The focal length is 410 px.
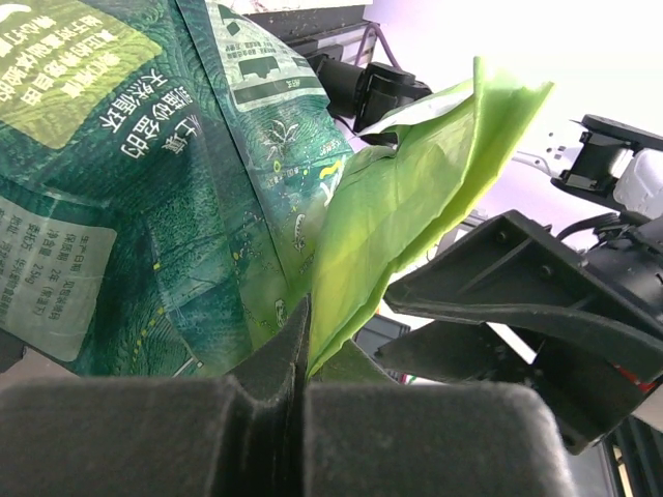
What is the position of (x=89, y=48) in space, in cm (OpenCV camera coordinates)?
(-6.6, -5.6, 10.9)

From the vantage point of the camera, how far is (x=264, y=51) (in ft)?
0.615

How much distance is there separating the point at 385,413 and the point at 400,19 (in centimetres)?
81.4

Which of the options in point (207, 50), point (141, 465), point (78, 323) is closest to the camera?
point (141, 465)

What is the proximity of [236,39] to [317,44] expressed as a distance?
1.200 ft

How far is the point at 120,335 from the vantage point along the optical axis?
0.492ft

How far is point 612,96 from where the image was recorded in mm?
644

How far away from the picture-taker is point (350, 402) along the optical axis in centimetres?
3.3

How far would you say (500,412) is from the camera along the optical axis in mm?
32

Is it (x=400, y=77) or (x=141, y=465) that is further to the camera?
(x=400, y=77)

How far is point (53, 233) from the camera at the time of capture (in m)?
0.111

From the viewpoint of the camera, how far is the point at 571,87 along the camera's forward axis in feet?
2.166

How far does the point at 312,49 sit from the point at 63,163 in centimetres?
44.9

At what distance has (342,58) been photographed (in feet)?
1.985

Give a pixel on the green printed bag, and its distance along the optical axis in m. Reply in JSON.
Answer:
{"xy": [166, 175], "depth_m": 0.118}

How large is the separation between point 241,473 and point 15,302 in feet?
0.368

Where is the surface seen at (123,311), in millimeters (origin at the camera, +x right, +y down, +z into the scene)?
(-76, 21, 145)
